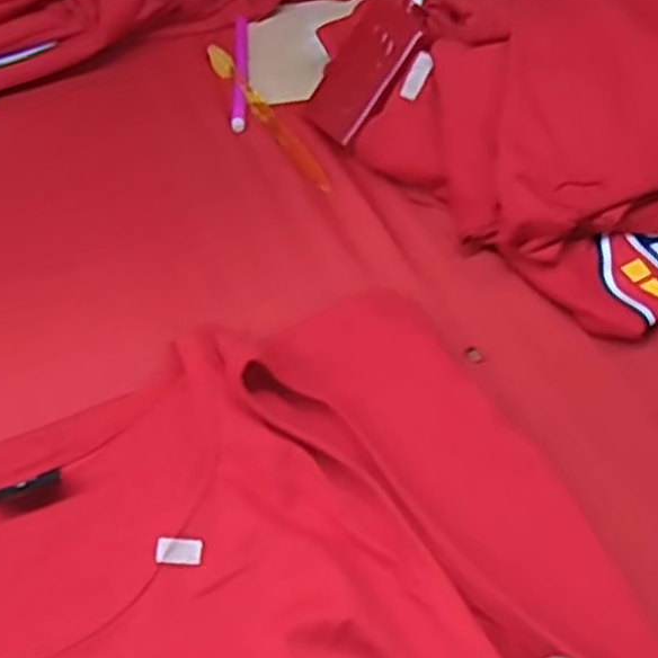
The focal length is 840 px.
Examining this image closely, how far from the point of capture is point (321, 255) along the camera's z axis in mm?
570

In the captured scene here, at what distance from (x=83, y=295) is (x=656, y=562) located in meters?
0.389

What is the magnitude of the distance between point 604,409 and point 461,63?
245mm

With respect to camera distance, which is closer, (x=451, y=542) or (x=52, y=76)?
(x=451, y=542)

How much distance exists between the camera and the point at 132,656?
16.67 inches

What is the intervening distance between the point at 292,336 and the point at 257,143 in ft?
0.648

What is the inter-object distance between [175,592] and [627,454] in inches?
10.32

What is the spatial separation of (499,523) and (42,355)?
301mm

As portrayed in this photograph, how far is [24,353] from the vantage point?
1.771 feet

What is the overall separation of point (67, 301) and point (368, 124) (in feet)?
0.798

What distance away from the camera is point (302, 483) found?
0.459m

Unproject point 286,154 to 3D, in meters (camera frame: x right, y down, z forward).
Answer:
(-0.031, -0.129, 0.621)

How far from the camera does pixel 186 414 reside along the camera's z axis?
490 millimetres

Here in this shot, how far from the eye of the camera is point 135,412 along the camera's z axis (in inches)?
19.61

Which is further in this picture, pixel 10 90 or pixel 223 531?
pixel 10 90

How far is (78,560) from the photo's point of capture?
453 millimetres

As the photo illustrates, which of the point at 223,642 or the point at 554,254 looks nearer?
the point at 223,642

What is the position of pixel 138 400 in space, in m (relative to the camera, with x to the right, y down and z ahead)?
(-0.114, 0.043, 0.502)

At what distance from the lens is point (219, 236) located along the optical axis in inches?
23.01

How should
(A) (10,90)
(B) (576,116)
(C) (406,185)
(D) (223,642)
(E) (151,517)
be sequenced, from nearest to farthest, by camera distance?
(D) (223,642) < (E) (151,517) < (B) (576,116) < (C) (406,185) < (A) (10,90)

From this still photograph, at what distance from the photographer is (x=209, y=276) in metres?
0.562

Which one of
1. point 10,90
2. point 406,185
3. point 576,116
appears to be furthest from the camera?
point 10,90

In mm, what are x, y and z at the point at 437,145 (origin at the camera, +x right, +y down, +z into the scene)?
(73, -123, 562)
